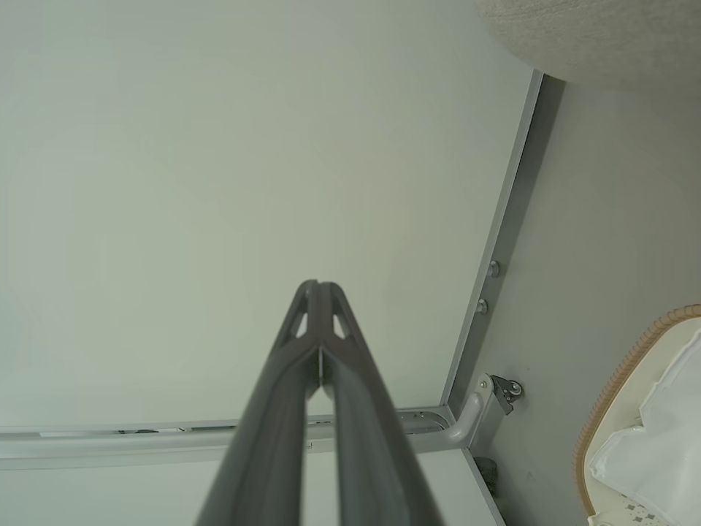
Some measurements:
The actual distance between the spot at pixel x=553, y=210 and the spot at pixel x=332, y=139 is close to 42.2 centimeters.
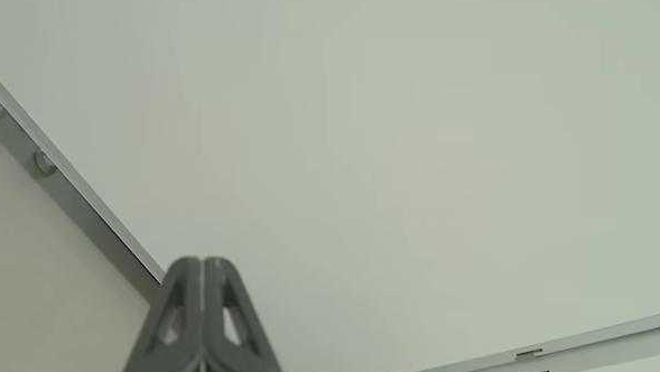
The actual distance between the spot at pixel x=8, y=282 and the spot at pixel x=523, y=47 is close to 60.8 centimeters.
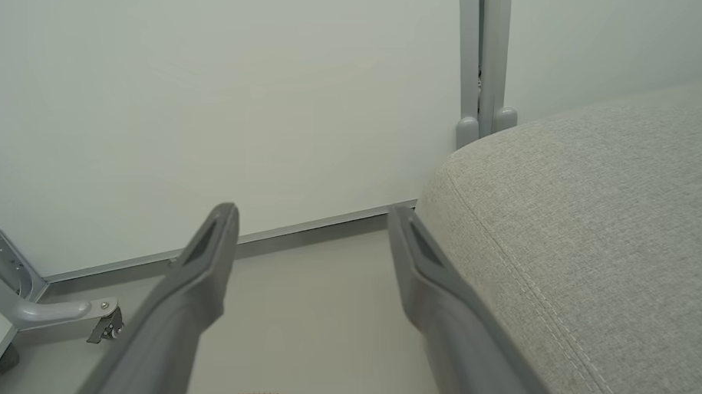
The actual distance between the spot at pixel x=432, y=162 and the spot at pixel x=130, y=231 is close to 63.2 centimeters.
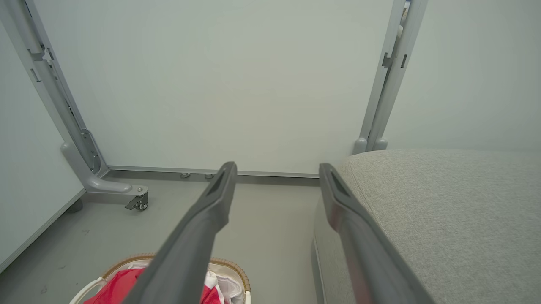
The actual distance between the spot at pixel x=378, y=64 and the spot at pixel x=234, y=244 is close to 67.1 centimeters.
